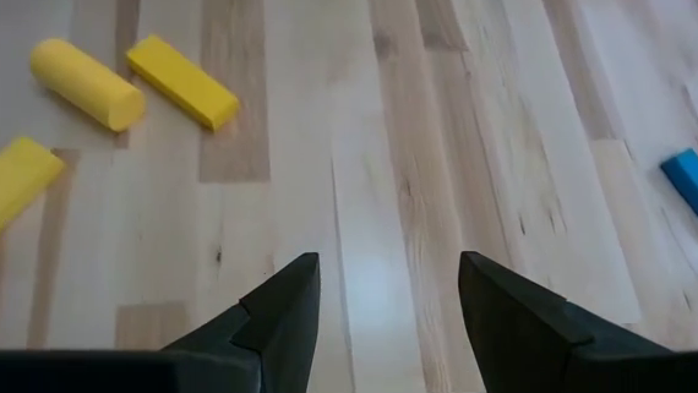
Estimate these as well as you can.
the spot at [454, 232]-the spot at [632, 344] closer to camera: spot at [632, 344]
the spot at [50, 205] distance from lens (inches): 9.3
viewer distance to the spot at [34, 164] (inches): 9.0
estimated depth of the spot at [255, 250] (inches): 9.8
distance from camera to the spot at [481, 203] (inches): 11.5
